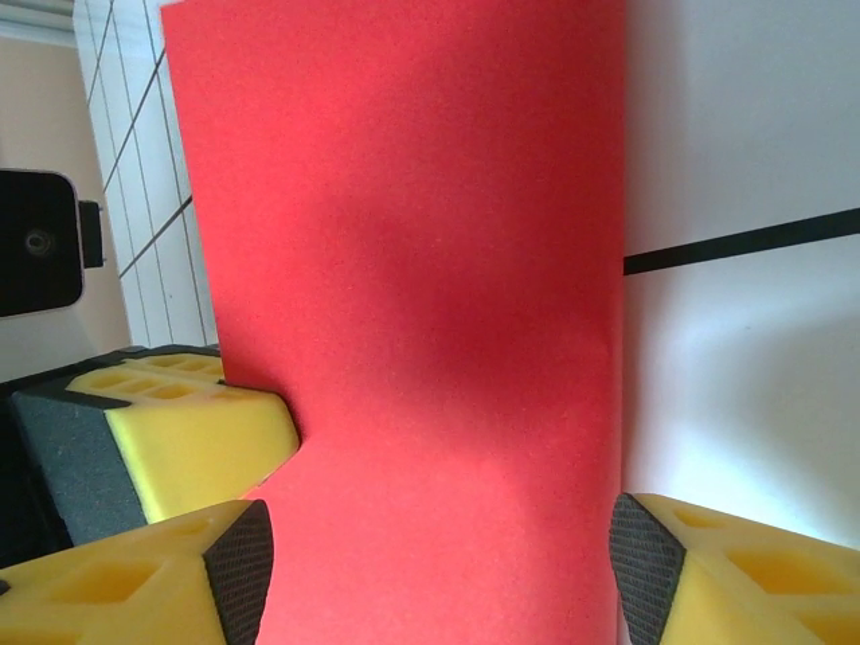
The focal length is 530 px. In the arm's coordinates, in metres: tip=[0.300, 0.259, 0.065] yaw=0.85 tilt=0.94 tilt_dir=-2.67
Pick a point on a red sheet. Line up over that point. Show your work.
Red sheet: pixel (405, 164)
Going straight down, the gripper lands at: (577, 465)
Offset right in the image ≈ -0.026 m
Offset up in the image ≈ 0.065 m
Image right, in the arm's axes = (cos(yaw), sin(yaw)) = (cos(0.85), sin(0.85)) = (0.660, 0.751)
Image up, in the arm's axes = (-sin(yaw), cos(yaw)) = (-0.751, 0.660)
Move = offset right * image right + offset up * image up = -0.026 * (0.660, 0.751) + 0.065 * (-0.751, 0.660) = (-0.066, 0.023) m
Goal = tip + move = (0.300, 0.259) + (-0.066, 0.023) = (0.234, 0.282) m
Distance to move = sqrt((-0.066)^2 + 0.023^2) = 0.070 m
Lined up to begin with (within 0.02 m)? 0.070 >= 0.02, so no
